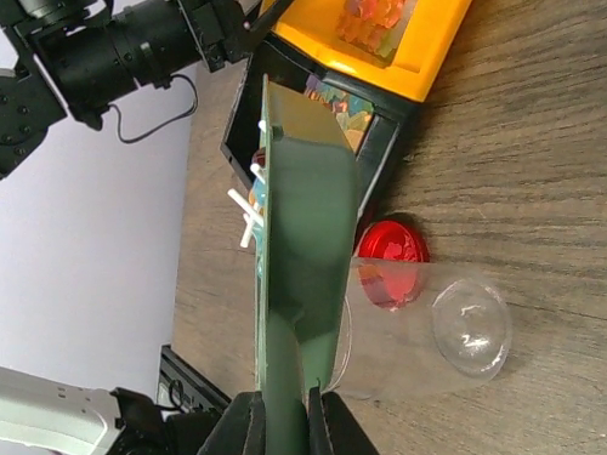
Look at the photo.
Camera distance of the point at (x=1, y=293), in centimetres? -> 71.2
Camera distance of the point at (x=531, y=250), in centimetres? -> 26.7
Camera distance of the point at (x=474, y=399), in centimetres? -> 28.7
Camera distance of the point at (x=268, y=257), in centimetres? -> 11.1
Camera distance of the point at (x=460, y=273), in centimetres? -> 29.8
Camera distance of the point at (x=312, y=432), in centimetres? -> 7.6
Taking depth into account, what's the distance between the point at (x=151, y=437) and the point at (x=460, y=273), in centimetres? -> 38.8
Compute the depth of the point at (x=151, y=437) in camera coordinates. I need it in centimetres. -> 49.9
